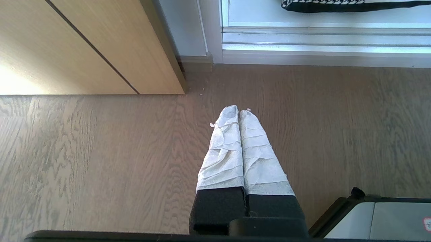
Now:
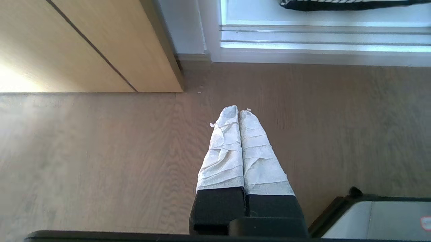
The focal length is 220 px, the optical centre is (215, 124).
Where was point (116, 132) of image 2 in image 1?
[119, 134]
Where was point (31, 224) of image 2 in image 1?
[35, 225]
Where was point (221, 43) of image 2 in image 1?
[223, 45]
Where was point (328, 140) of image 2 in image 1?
[331, 142]
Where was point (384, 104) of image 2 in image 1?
[387, 105]
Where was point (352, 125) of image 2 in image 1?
[355, 126]
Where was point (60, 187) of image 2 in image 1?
[63, 188]
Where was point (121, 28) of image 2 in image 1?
[123, 31]
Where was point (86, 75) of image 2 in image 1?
[89, 77]
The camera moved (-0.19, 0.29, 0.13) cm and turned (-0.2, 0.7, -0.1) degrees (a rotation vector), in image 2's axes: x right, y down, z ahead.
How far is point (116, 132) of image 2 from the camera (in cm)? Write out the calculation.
Match in image 1: (119, 134)
Lens distortion: small
With the camera's turn undone = (119, 134) rotated by (0.2, -0.7, 0.1) degrees = (116, 133)
Parallax in y = 133 - 132 = 1 px, too small to triangulate
Depth ≈ 70.2 cm
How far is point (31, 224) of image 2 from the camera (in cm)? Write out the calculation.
Match in image 1: (35, 225)
Lens distortion: small
With the camera's turn undone = (35, 225) rotated by (0.2, -0.7, 0.1) degrees = (31, 225)
Parallax in y = 225 - 224 = 1 px, too small to triangulate
Depth ≈ 63.3 cm
